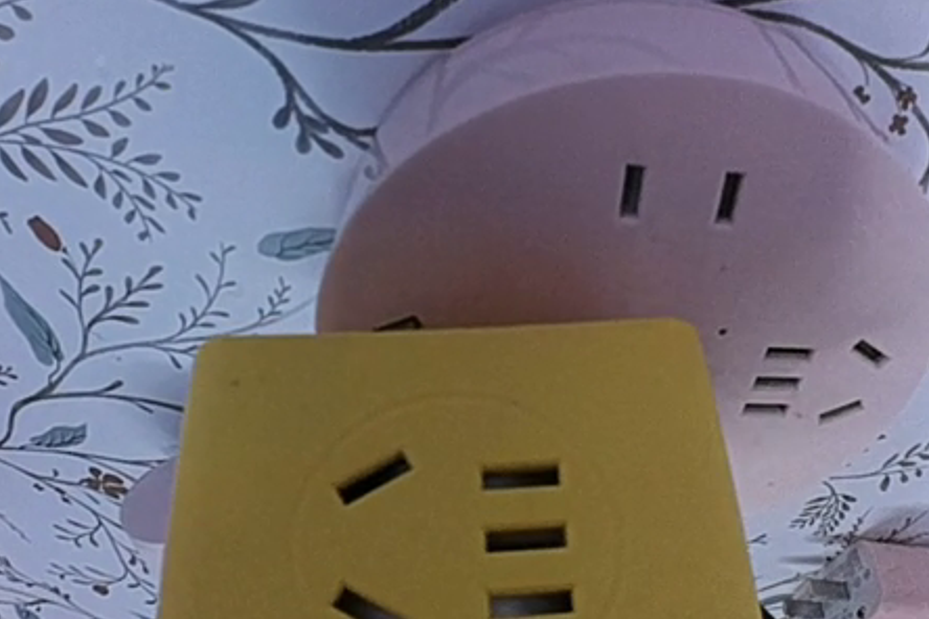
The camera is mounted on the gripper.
Operator: Packing a shelf left to right in the order shown in the photo, does the plug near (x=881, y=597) go in before or after the yellow cube adapter?
Robot: after
Operator: If the plug is the target, is a rightward correction in the camera view the wrong move?
Robot: no
Operator: Towing the yellow cube adapter and the plug away from the lens together, is the yellow cube adapter the trailing one?
Robot: yes
